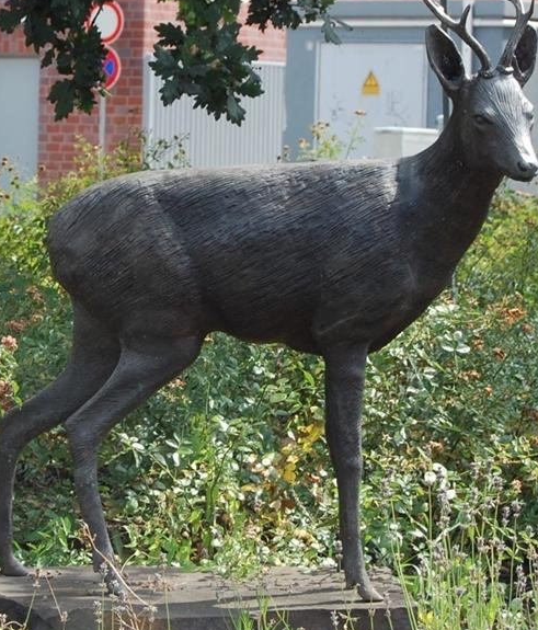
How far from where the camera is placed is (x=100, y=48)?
14.9 m

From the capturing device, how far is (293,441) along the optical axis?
13.1m

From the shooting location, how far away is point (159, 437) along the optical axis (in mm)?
12739

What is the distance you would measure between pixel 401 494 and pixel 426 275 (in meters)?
2.67

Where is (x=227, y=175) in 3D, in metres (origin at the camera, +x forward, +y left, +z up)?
(9.98, 0.14, 0.46)

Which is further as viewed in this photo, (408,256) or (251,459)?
(251,459)

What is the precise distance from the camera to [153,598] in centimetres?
978

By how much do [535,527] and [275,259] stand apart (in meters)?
3.31

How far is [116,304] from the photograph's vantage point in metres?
9.87

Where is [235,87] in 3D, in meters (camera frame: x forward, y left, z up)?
(14.28, 0.16, 1.09)

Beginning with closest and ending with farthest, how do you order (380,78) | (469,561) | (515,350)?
(469,561), (515,350), (380,78)

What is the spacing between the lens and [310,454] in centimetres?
1301

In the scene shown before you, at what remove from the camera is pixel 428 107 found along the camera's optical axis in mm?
27413

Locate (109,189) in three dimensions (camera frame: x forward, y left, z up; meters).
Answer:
(9.98, 0.53, 0.42)

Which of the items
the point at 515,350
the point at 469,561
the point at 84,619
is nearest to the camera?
the point at 84,619

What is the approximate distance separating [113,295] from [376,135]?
12578 mm

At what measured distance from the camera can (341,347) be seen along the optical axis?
9.75 m

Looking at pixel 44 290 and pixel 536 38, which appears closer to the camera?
pixel 536 38

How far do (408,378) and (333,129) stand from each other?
15218 millimetres

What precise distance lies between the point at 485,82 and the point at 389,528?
266cm

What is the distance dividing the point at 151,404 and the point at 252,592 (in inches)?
114

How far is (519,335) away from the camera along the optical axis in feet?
44.7

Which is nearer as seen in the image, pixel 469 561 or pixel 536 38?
pixel 536 38
